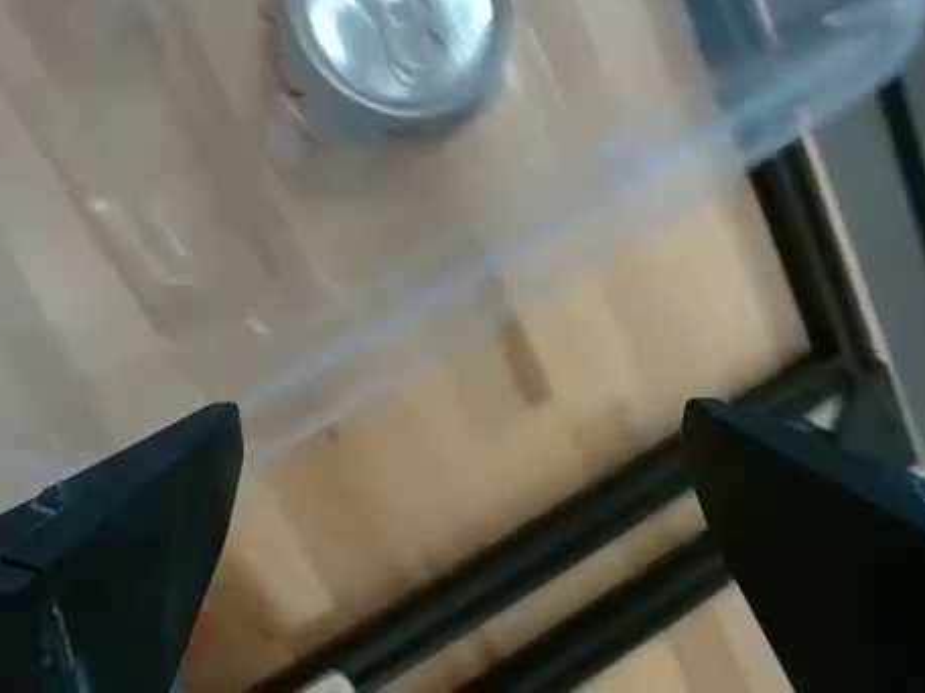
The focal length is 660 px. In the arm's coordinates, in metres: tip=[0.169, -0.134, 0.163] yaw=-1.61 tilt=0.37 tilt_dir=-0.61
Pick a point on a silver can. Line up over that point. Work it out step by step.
Silver can: at (390, 31)
Spot straight below the gripper: (352, 347)
Offset right in the picture ≈ 0.016 m
Offset up in the picture ≈ 0.135 m
Picture right, in the arm's axes = (cos(yaw), sin(yaw)) = (cos(-1.61), sin(-1.61)) = (-0.039, -0.999)
Picture up, in the arm's axes = (-sin(yaw), cos(yaw)) = (0.999, -0.039)
Move = offset right * picture right + offset up * picture up = 0.016 * (-0.039, -0.999) + 0.135 * (0.999, -0.039) = (0.134, -0.021) m
Target = tip + move = (0.169, -0.134) + (0.134, -0.021) = (0.303, -0.155) m
Distance to move = sqrt(0.134^2 + (-0.021)^2) = 0.136 m
Lined up before moving (within 0.02 m)? 0.136 >= 0.02, so no
